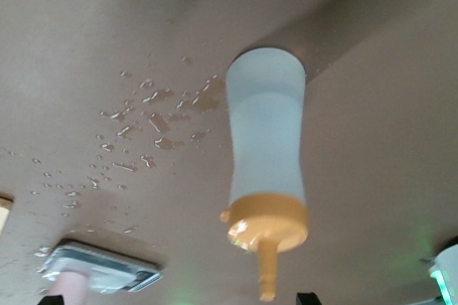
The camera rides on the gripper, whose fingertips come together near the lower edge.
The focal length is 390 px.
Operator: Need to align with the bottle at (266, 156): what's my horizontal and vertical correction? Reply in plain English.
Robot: In the wrist camera view, aligning the jaws with the bottle at (266, 156) takes a move of 0.054 m right and 0.046 m up.
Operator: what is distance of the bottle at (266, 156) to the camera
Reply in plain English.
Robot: The z-distance from the camera to the bottle at (266, 156) is 0.278 m.
